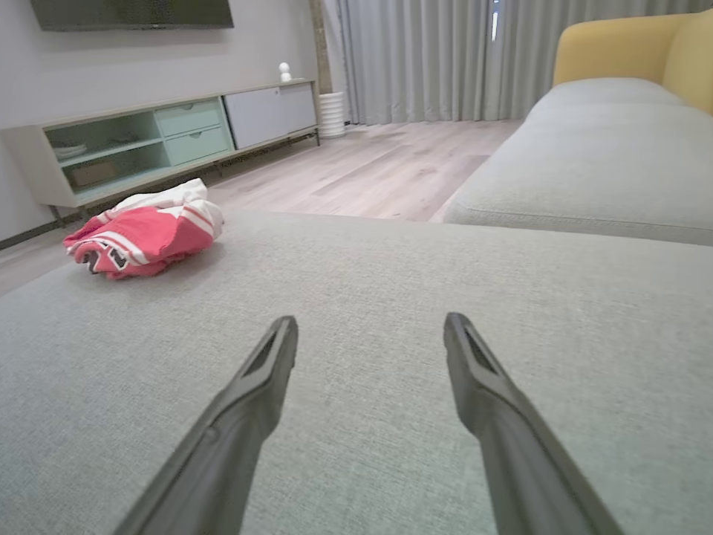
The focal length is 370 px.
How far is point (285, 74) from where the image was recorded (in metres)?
3.070

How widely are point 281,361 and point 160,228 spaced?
0.355 meters

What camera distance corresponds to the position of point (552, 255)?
333mm

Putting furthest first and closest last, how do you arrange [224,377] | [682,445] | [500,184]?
[500,184] → [224,377] → [682,445]

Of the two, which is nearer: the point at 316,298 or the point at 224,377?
the point at 224,377

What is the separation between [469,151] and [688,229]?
85.24 inches

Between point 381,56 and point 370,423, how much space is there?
4.157 m

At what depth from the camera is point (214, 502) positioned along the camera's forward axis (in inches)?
2.26

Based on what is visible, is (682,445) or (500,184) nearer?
(682,445)

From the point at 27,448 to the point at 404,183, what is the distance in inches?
73.97

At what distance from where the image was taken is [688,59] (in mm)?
1557

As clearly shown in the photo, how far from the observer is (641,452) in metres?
0.158

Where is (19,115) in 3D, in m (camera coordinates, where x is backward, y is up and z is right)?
(-1.773, 0.729, -1.611)

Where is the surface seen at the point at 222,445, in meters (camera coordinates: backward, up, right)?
(-0.066, -0.033, -0.025)

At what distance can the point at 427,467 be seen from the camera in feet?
0.554

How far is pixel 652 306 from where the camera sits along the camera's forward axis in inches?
9.64

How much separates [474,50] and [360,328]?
3791 millimetres

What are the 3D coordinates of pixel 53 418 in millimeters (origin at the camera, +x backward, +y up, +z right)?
(-242, -104, -209)

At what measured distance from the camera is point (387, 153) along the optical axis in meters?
2.672

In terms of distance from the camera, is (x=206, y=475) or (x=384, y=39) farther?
(x=384, y=39)

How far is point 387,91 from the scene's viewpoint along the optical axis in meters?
3.854

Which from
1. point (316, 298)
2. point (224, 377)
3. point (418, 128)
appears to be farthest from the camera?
point (418, 128)

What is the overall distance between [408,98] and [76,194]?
3041 mm
